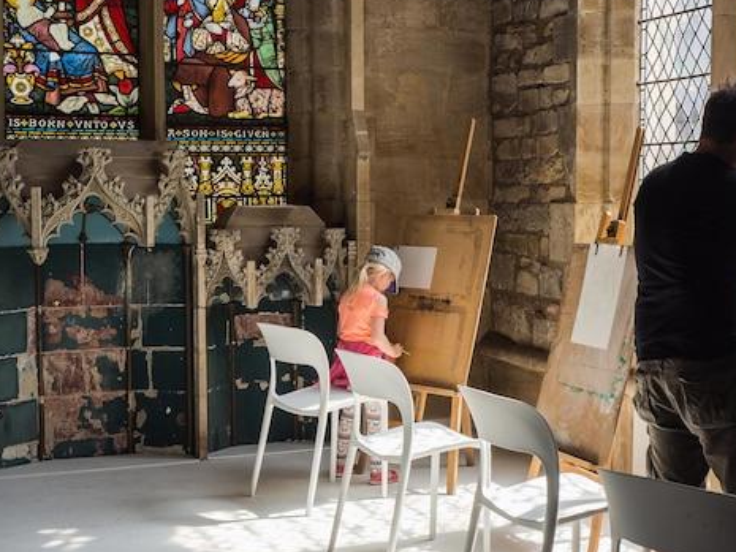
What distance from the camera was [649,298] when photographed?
134 inches

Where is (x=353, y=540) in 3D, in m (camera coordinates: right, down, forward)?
(-0.06, 1.06, 5.00)

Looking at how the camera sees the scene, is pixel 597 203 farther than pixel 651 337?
Yes

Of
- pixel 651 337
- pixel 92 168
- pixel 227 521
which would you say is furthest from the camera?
pixel 92 168

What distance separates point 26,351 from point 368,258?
185 cm

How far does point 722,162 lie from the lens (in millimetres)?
3241

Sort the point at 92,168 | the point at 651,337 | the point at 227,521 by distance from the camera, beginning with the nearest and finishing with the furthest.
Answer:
the point at 651,337, the point at 227,521, the point at 92,168

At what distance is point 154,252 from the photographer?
6546 millimetres

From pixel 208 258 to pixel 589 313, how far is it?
247cm

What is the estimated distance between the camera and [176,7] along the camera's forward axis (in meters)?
7.12

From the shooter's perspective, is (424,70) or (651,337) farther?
(424,70)

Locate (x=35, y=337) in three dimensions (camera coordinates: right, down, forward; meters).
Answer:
(-1.69, 0.31, 6.40)

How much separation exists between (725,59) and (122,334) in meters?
3.34

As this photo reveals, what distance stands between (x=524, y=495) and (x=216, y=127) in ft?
12.7

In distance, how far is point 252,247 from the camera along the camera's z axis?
6.72m

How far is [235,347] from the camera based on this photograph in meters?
6.80

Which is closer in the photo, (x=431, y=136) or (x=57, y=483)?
(x=57, y=483)

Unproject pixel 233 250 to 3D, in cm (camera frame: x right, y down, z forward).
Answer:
(-71, -13, 657)

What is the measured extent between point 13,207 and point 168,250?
2.67ft

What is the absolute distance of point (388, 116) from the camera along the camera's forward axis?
7.15m

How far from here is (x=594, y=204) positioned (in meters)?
6.34

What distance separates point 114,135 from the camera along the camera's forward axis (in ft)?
23.0

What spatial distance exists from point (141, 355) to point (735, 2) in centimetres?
346
